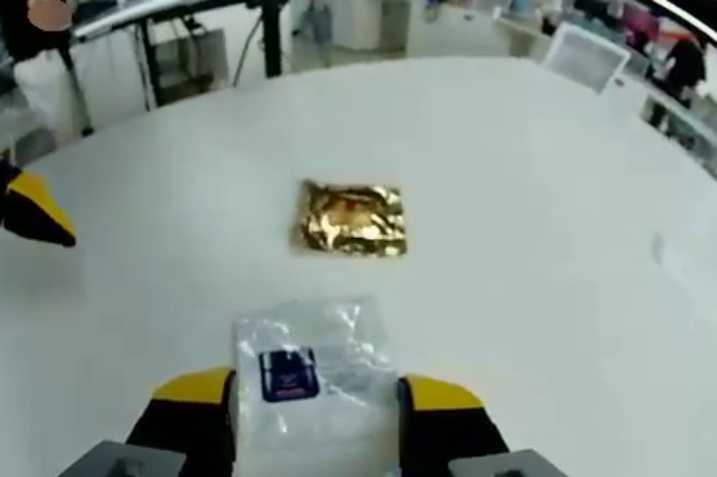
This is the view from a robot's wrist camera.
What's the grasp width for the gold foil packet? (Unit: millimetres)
61 mm.
